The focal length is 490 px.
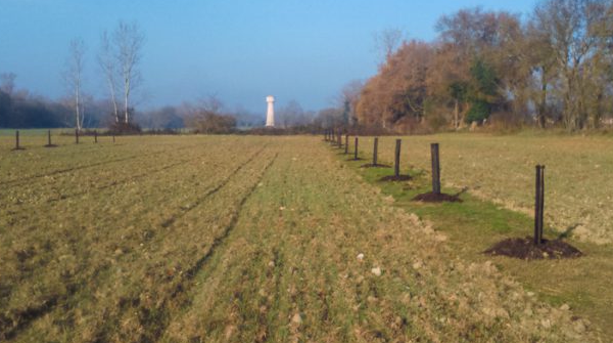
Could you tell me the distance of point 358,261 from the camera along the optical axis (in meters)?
6.13

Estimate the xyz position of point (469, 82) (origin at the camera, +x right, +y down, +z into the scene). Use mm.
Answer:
(20056, -10930, 61245)

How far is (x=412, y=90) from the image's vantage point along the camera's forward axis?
70155mm

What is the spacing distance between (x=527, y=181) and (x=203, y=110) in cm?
6448

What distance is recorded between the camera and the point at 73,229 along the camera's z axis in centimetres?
771

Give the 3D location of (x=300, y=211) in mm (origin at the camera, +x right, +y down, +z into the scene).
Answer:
(-114, 789, 9678)

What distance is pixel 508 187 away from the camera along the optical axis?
1244 centimetres

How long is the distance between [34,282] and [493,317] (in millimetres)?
4670

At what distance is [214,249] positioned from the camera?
22.0 ft

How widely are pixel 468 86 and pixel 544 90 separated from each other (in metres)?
13.6

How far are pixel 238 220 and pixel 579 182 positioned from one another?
958 cm

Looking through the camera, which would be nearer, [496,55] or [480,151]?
[480,151]

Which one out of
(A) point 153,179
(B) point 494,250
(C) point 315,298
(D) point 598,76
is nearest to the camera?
(C) point 315,298

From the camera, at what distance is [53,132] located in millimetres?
67935

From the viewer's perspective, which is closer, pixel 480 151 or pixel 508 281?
pixel 508 281

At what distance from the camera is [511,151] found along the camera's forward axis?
27.6 meters

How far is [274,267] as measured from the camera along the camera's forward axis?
5.86 metres

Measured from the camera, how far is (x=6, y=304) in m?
4.52

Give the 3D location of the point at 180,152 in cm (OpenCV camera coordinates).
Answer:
(-761, -116, 2948)

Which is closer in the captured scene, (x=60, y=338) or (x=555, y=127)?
(x=60, y=338)

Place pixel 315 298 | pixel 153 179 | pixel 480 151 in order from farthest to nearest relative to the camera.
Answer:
pixel 480 151 > pixel 153 179 > pixel 315 298

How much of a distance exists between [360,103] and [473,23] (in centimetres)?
1961

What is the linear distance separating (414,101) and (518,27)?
66.9 feet
